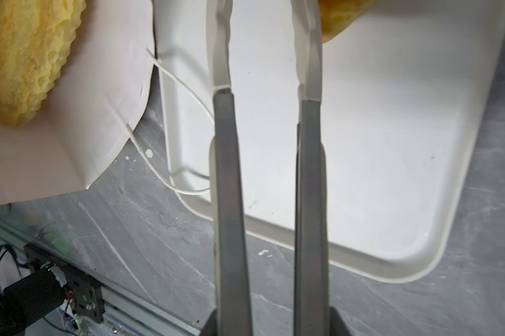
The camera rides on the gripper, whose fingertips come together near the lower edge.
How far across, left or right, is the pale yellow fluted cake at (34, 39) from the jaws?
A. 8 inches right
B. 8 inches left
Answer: B. 8 inches left
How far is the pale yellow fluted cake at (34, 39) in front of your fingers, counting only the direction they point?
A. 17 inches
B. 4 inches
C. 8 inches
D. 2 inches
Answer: C. 8 inches
